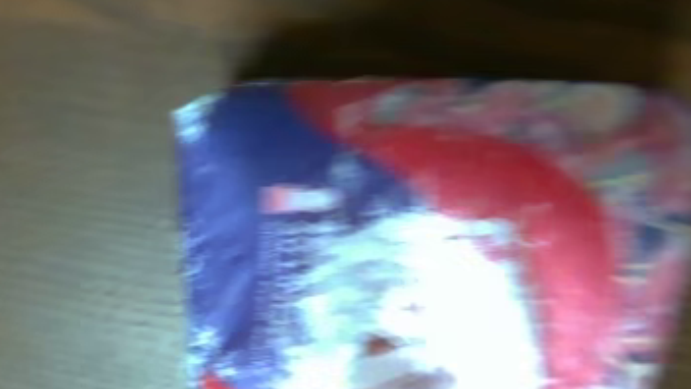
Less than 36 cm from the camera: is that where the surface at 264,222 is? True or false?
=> True.
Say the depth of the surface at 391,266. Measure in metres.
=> 0.145 m.
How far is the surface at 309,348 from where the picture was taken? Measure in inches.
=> 5.9 in.
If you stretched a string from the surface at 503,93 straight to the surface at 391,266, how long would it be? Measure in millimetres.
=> 45 mm.
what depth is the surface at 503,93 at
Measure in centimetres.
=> 14.6 cm.
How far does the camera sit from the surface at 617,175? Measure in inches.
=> 5.6 in.
